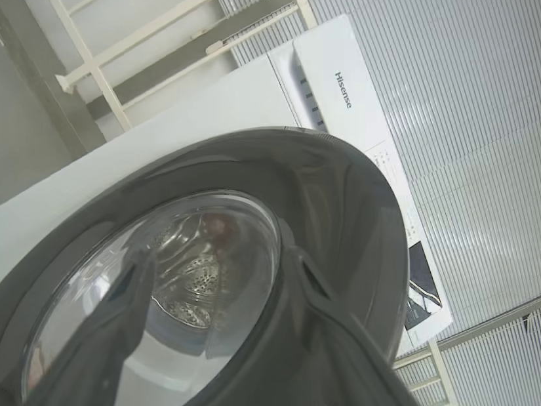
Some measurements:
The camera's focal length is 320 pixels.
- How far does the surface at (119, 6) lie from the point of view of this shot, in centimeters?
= 114.9
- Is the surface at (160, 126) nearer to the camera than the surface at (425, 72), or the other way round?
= surface at (160, 126)
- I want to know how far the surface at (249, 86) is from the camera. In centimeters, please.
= 48.2
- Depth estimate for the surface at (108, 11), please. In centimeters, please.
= 114.5
